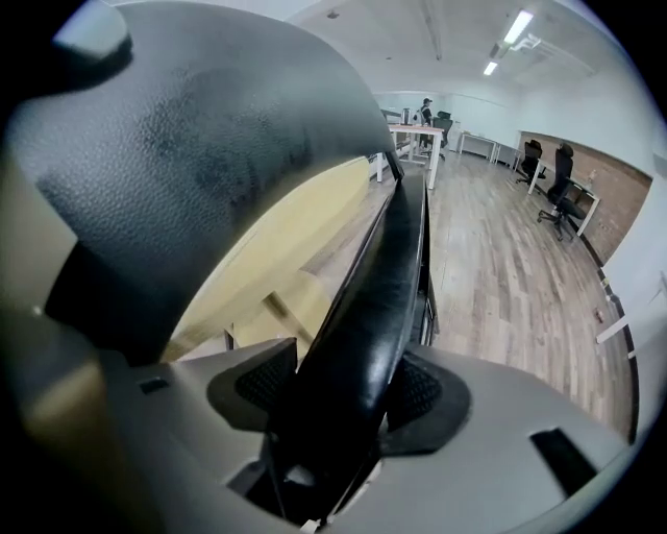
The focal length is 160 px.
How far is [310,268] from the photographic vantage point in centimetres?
118.5

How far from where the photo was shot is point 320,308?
605mm

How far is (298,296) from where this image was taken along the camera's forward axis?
634 mm

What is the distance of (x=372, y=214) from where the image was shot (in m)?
1.601

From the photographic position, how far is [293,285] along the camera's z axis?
671 mm
